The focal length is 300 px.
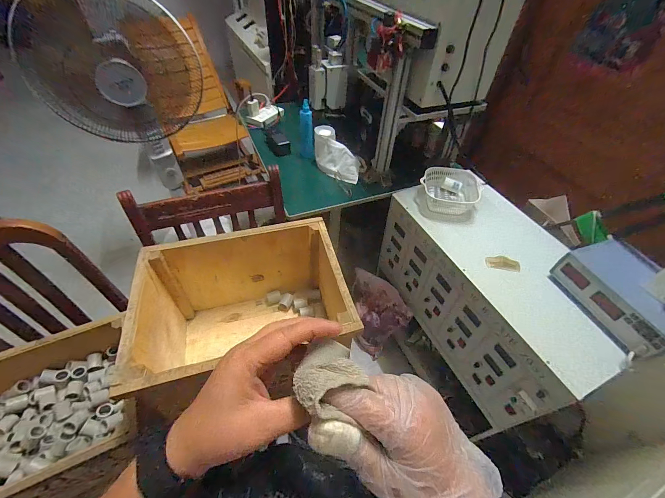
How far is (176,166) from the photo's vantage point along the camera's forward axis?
4.806 ft

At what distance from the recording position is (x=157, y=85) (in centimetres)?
113.9

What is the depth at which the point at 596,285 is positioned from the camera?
0.708 m

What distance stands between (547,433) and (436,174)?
1.048 meters

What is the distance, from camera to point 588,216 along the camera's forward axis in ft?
2.800

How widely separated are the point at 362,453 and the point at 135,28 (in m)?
1.416

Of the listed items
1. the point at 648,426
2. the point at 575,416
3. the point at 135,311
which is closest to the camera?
the point at 135,311

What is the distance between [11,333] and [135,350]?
494mm

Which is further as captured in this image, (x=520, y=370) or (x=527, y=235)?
(x=527, y=235)

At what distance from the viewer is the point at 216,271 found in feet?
2.476

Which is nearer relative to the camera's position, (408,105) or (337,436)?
(337,436)

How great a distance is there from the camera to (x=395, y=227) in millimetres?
1080

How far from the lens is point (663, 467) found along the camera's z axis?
839mm

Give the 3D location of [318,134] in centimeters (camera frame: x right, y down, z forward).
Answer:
(-5.0, -40.9, 107.2)

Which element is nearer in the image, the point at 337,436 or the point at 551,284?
the point at 337,436

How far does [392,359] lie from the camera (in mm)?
1383

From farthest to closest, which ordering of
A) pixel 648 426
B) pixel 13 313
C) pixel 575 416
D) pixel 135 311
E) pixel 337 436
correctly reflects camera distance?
pixel 575 416, pixel 648 426, pixel 13 313, pixel 135 311, pixel 337 436

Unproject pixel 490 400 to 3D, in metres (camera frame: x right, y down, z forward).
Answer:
(0.466, 0.447, 0.883)

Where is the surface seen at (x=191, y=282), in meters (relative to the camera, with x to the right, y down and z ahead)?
(-0.352, 0.084, 0.745)

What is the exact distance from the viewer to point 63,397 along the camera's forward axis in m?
0.744

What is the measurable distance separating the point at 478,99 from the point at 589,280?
58.7cm

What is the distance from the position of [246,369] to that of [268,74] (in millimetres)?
2397

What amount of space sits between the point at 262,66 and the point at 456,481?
2.632m
